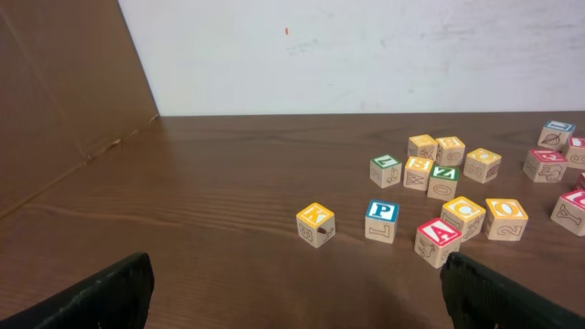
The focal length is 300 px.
Is the yellow block at x=314, y=224 or is the brown panel at x=55, y=100 the farther one from the camera?
Answer:
The brown panel.
Which is nearer to us in this shot, the white wall at x=366, y=55 or point x=315, y=241?
Answer:
Point x=315, y=241.
Estimate depth: point x=216, y=263. Answer in cm.
Answer:
About 31.2 cm.
How far into the scene is point x=292, y=96, counting from the camera, in cm?
Answer:
About 62.4 cm.
